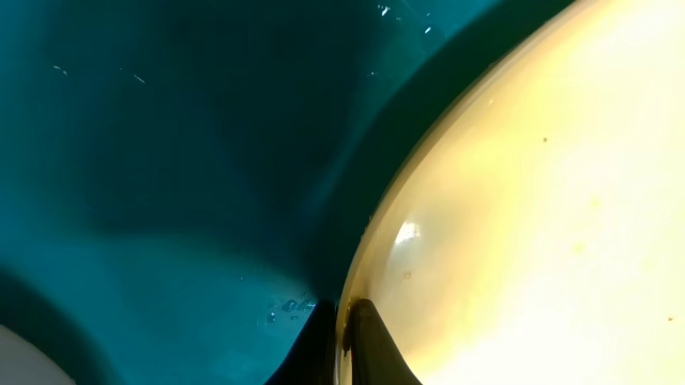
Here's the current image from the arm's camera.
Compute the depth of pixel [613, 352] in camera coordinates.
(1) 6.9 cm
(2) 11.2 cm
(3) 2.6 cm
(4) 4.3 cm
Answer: (2)
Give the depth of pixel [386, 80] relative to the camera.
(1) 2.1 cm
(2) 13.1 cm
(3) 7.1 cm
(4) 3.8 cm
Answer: (3)
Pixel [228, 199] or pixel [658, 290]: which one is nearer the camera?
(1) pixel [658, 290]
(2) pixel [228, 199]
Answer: (2)
